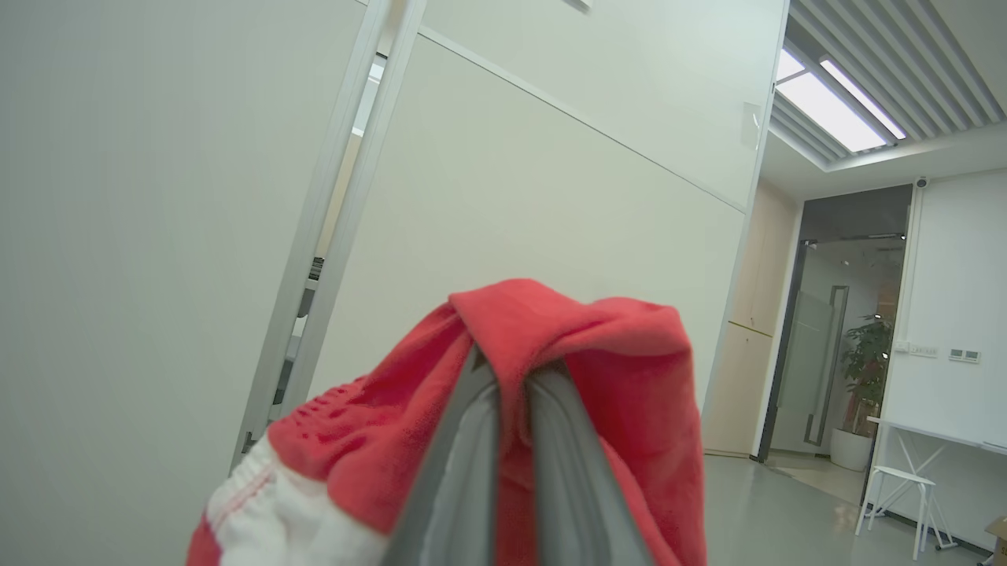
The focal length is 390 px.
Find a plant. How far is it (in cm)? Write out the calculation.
Location: (865, 360)
Edges: (853, 433), (872, 315)
Size in the image = √((872 - 853)² + (433 - 315)²) = 120 px
Actual size ≈ 118.2 cm
Distance = focal length × actual size / size in the image = 390 × 118.2 / 120 = 384.1 cm
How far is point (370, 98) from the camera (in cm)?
68.4
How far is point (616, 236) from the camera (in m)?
0.908
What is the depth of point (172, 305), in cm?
57.2
